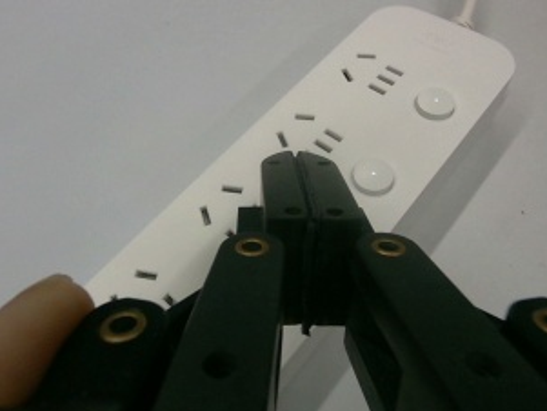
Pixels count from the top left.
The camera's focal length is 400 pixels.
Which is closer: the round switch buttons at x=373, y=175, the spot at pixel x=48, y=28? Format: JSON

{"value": "round switch buttons at x=373, y=175"}

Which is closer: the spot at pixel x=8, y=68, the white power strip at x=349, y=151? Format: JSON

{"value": "white power strip at x=349, y=151"}

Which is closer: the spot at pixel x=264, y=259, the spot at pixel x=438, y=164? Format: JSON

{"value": "spot at pixel x=264, y=259"}

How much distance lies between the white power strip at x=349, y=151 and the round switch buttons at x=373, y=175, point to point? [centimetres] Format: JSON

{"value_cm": 1.4}

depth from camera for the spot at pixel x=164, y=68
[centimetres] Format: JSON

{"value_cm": 22.5}

